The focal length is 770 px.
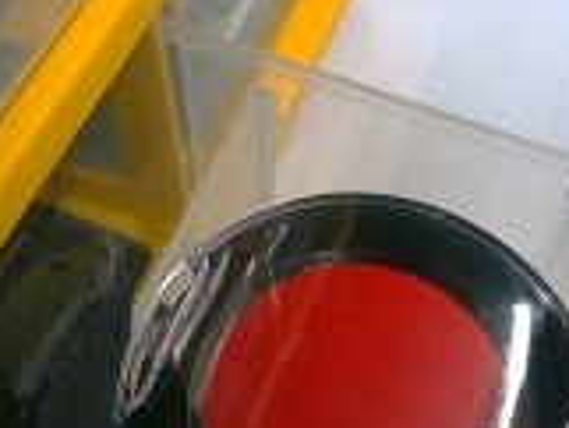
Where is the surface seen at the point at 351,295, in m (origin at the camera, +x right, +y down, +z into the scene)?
(0.008, 0.010, 0.091)

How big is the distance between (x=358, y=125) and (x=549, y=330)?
2.96 inches

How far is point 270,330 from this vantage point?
89mm

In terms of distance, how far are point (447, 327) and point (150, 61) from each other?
0.100 m

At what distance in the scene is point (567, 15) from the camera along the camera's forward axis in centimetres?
31.1

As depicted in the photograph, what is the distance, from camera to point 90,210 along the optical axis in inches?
8.86

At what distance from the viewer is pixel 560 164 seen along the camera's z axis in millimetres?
143

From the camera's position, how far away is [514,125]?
0.282 meters

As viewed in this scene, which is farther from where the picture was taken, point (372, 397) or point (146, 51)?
point (146, 51)

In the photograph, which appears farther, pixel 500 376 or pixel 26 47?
pixel 26 47

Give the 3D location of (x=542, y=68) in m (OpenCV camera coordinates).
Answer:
(0.099, -0.055, 0.297)

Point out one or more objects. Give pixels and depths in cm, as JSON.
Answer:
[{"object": "open drawer", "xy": [478, 178], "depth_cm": 15.1}]

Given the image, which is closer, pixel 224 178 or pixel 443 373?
pixel 443 373

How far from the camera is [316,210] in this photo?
0.096m

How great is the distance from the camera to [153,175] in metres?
0.199

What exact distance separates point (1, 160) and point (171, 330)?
0.163 feet

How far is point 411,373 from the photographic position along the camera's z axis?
0.086 meters

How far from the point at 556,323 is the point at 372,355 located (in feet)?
0.072
